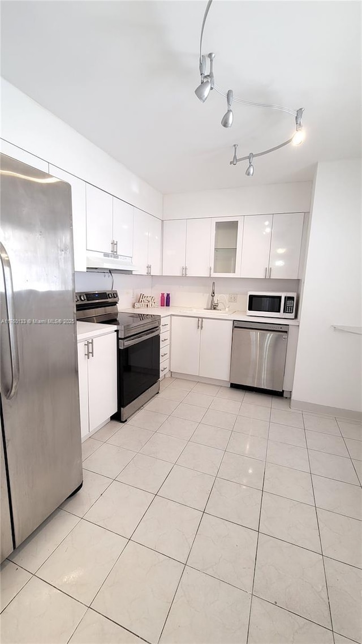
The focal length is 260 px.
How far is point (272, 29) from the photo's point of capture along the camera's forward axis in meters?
1.21

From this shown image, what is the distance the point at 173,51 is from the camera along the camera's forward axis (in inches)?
53.0

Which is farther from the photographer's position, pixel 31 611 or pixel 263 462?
pixel 263 462

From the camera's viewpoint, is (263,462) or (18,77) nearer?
(18,77)

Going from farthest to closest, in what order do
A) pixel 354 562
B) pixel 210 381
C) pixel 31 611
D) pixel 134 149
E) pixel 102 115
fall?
pixel 210 381 > pixel 134 149 > pixel 102 115 > pixel 354 562 > pixel 31 611

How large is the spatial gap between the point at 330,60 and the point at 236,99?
50cm

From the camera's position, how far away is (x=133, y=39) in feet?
4.25

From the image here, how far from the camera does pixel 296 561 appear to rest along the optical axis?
131 centimetres

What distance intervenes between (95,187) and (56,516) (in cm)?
255

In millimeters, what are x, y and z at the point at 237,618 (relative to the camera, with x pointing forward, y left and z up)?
(1080, -237, -1235)

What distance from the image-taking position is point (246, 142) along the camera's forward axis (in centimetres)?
221

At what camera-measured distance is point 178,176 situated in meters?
3.01

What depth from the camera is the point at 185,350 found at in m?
3.54

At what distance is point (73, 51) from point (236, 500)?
109 inches

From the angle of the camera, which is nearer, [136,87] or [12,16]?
[12,16]

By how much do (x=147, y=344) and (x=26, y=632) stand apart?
6.85ft

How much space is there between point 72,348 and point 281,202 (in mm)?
2955

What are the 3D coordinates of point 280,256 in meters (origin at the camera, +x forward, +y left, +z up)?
(3.22, -1.23, 0.81)

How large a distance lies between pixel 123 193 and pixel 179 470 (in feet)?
8.90

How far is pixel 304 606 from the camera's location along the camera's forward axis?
1127 millimetres

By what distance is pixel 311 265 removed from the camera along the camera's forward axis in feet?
8.77

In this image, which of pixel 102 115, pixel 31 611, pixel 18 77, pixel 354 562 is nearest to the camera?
pixel 31 611

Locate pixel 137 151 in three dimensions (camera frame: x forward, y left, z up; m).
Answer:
(2.45, 0.42, 1.61)
